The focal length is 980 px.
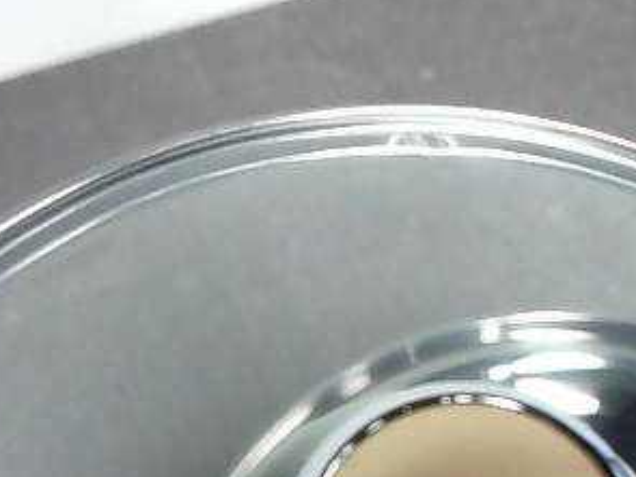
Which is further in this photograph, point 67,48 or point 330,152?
point 67,48

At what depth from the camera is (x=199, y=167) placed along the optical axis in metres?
0.189

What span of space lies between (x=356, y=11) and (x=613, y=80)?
203 millimetres

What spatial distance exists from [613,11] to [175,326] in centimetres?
43.7

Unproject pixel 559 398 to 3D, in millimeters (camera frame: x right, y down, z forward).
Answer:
(45, 30, 180)

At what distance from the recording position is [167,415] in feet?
1.481

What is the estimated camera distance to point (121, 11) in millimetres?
719

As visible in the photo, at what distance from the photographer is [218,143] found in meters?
0.189

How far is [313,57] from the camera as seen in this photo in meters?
0.719

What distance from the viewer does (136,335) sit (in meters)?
0.450

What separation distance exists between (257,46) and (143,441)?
0.354 m

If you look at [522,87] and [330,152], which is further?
[522,87]

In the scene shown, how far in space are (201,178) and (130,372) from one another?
28.5cm

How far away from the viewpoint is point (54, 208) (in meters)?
0.184

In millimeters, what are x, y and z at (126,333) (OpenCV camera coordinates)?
(-84, 43, 451)

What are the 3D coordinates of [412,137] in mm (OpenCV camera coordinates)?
(18, -20, 192)

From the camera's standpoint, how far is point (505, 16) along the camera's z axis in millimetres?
736

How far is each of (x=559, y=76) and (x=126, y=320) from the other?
36.9cm

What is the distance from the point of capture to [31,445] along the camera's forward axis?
474mm
